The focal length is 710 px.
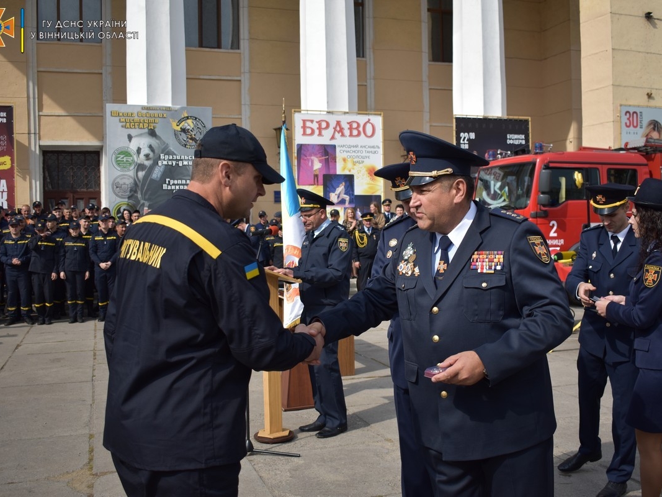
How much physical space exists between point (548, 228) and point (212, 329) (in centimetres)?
1168

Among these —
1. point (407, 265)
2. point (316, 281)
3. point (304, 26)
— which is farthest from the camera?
point (304, 26)

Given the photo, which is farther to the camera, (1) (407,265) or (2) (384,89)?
(2) (384,89)

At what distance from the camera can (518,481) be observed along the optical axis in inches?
110

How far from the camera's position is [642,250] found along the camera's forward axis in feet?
13.5

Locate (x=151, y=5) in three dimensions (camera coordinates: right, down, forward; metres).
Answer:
(-4.46, -6.01, 17.70)

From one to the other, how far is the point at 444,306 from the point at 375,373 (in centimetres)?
598

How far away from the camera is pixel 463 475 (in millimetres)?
2884

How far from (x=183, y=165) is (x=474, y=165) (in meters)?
15.3

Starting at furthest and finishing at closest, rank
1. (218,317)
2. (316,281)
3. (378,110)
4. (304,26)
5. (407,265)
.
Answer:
(378,110) > (304,26) > (316,281) > (407,265) > (218,317)

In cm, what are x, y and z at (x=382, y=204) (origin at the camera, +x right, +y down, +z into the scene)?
(138, -117, 1908)

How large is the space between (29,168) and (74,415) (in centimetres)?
1558

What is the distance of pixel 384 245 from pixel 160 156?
43.6ft

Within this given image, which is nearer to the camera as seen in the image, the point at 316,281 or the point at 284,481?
the point at 284,481

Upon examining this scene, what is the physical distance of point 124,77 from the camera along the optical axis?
71.0ft

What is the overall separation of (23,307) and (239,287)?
1275 centimetres

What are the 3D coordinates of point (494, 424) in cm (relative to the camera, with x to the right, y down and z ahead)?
(64, 69, 278)

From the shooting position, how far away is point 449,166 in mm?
2967

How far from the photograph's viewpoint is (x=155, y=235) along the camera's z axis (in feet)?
8.62

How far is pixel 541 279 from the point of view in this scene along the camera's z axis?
9.27 ft

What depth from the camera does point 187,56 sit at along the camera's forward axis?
2240cm

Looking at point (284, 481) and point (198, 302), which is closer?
point (198, 302)

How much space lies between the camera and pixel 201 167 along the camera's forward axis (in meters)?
2.78
